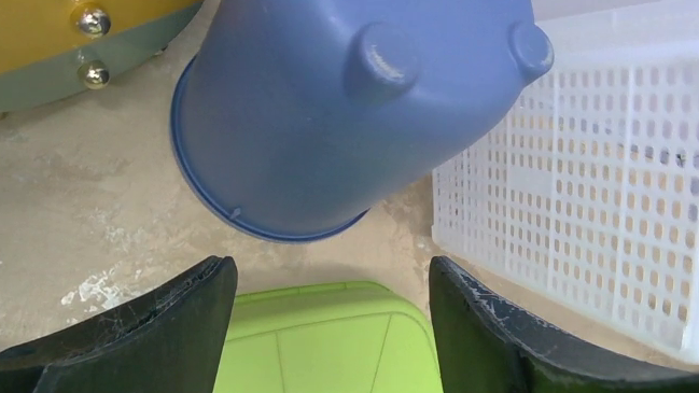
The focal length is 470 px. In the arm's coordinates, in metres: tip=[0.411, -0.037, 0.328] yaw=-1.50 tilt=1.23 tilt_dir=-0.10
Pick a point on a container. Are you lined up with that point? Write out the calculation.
Container: pixel (375, 52)
Going straight down, the gripper lands at: (189, 322)
Offset right in the picture ≈ 0.035 m
Offset up in the picture ≈ 0.115 m
Picture right, in the arm's axes = (cos(yaw), sin(yaw)) = (cos(-1.50), sin(-1.50)) = (0.071, -0.997)
Picture up, in the arm's axes = (-sin(yaw), cos(yaw)) = (0.997, 0.071)
Move = offset right × picture right + offset up × picture up = 0.035 × (0.071, -0.997) + 0.115 × (0.997, 0.071) = (0.117, -0.027) m
New position = tip + move = (0.411, -0.037) + (0.117, -0.027) = (0.528, -0.064) m
Length of the move = √(0.117² + (-0.027)²) = 0.120 m
Lined up (within 0.02 m)? 0.120 ≥ 0.02, so no
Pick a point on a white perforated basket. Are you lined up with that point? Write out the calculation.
White perforated basket: pixel (621, 200)
Going straight down, the gripper lands at: (189, 322)
Offset right in the picture ≈ 0.226 m
Offset up in the picture ≈ 0.069 m
Picture right, in the arm's axes = (cos(yaw), sin(yaw)) = (cos(-1.50), sin(-1.50)) = (0.071, -0.997)
Picture up, in the arm's axes = (-sin(yaw), cos(yaw)) = (0.997, 0.071)
Move = offset right × picture right + offset up × picture up = 0.226 × (0.071, -0.997) + 0.069 × (0.997, 0.071) = (0.085, -0.220) m
New position = tip + move = (0.411, -0.037) + (0.085, -0.220) = (0.496, -0.257) m
Length of the move = √(0.085² + (-0.220)²) = 0.236 m
Lined up (within 0.02 m)? 0.236 ≥ 0.02, so no
